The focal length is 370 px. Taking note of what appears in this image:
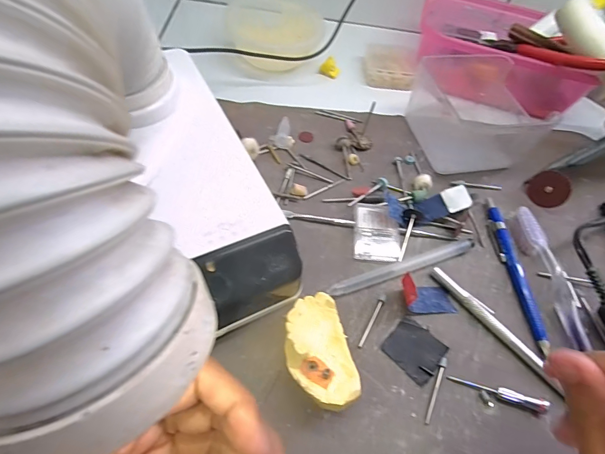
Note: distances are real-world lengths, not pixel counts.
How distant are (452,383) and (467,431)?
27 millimetres

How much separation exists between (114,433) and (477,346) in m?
0.237

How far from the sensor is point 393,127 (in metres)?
0.369

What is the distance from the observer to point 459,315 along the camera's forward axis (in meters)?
0.261

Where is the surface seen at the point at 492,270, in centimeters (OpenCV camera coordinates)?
(14.7, 3.4, 28.7)

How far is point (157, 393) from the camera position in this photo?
3.17 inches

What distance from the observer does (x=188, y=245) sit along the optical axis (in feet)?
0.622

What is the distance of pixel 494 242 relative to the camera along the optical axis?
0.301 metres

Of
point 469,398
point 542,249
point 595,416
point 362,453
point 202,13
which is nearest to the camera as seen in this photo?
point 595,416

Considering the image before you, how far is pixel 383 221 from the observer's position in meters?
0.291

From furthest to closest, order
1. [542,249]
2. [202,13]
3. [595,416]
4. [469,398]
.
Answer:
[202,13] → [542,249] → [469,398] → [595,416]

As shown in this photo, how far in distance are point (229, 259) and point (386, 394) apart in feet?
0.421

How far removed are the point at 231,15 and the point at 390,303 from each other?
319 mm

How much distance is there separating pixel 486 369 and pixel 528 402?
27mm

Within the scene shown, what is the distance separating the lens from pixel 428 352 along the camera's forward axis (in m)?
0.244

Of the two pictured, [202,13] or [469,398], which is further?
[202,13]

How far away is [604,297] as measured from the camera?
260 mm

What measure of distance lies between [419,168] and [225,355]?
0.231 metres

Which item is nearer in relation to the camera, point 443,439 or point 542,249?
point 443,439

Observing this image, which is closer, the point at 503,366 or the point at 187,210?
the point at 187,210

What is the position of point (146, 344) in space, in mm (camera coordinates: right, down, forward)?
(-33, 25, 79)

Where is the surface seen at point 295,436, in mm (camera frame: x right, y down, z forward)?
(-4, 117, 208)

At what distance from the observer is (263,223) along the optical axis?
20.4 cm
